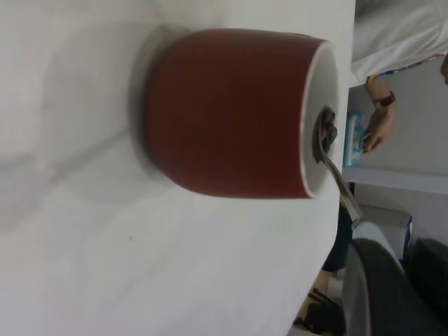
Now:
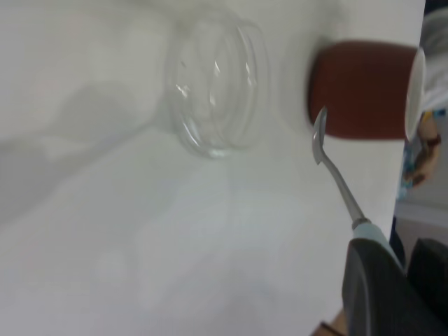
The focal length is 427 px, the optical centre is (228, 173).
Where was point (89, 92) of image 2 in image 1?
out of view
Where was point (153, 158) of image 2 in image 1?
out of view
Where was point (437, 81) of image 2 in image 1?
[380, 40]
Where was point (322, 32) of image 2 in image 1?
[160, 13]
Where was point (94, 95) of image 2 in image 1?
out of view
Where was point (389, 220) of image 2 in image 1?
[334, 215]
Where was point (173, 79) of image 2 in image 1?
out of view
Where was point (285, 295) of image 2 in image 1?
out of view
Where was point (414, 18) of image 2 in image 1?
out of view
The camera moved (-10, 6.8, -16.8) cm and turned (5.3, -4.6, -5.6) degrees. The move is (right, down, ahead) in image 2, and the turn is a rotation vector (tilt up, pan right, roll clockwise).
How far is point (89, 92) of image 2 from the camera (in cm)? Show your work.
Same point in image 1: out of view, so can't triangulate
Estimated depth ≈ 19.0 cm
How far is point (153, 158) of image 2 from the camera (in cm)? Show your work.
Same point in image 1: out of view, so can't triangulate
Estimated depth ≈ 23.2 cm
